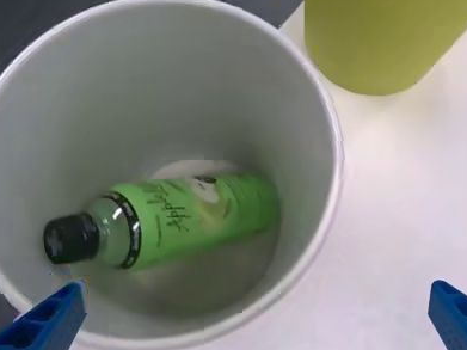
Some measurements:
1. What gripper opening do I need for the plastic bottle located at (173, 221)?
6.7 cm.
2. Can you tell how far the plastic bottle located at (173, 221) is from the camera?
37.1 cm.
